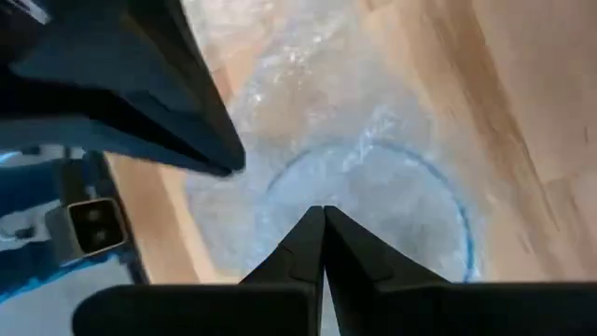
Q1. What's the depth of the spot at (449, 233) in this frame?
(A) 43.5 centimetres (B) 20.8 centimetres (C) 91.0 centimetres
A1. (B) 20.8 centimetres

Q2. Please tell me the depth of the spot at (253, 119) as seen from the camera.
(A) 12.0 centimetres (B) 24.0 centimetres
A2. (B) 24.0 centimetres

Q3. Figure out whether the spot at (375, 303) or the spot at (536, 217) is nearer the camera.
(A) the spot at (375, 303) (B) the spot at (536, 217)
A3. (A) the spot at (375, 303)

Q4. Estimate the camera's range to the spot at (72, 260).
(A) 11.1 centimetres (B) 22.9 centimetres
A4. (B) 22.9 centimetres

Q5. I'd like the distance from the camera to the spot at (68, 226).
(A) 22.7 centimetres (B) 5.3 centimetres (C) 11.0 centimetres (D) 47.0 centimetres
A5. (A) 22.7 centimetres

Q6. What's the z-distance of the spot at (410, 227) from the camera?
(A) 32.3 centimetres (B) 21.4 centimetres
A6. (B) 21.4 centimetres

